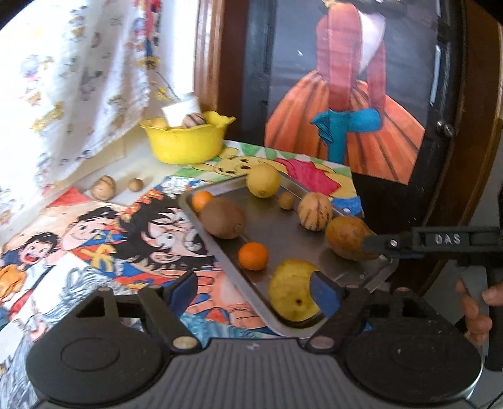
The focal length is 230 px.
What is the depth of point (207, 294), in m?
0.231
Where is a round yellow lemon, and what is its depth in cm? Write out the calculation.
Position in the image: (263, 180)
Edge pixels: (254, 195), (273, 166)
Span in pixels = sqrt((273 - 254)^2 + (195 - 166)^2) = 35 px
Actual span ≈ 5.8 cm
Distance = focal length * actual span / span in pixels = 230 * 5.8 / 35 = 38.1 cm
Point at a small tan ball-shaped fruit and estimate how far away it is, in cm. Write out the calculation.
Position in the image: (287, 200)
Edge pixels: (283, 209), (289, 191)
Span in pixels = sqrt((289 - 283)^2 + (209 - 191)^2) = 19 px
Actual span ≈ 3.0 cm
Distance = focal length * actual span / span in pixels = 230 * 3.0 / 19 = 36.3 cm
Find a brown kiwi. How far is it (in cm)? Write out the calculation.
Position in the image: (223, 218)
Edge pixels: (203, 208), (244, 229)
Span in pixels = sqrt((244 - 203)^2 + (229 - 208)^2) = 46 px
Actual span ≈ 5.9 cm
Distance = focal length * actual span / span in pixels = 230 * 5.9 / 46 = 29.5 cm
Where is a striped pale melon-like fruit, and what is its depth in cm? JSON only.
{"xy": [315, 211], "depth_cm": 30.3}
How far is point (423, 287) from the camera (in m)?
0.712
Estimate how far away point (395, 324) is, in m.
0.061
